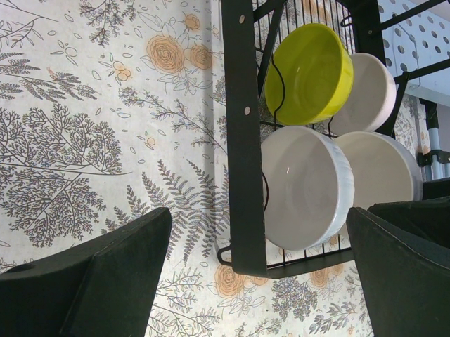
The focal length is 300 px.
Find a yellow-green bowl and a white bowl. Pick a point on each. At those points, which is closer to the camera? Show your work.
Yellow-green bowl: pixel (312, 60), depth ≈ 35.2 cm
White bowl: pixel (306, 168), depth ≈ 29.7 cm
Compare the depths: 29.7 < 35.2
Answer: white bowl
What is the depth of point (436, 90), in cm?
61.1
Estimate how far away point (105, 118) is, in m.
0.255
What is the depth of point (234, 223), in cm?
28.7
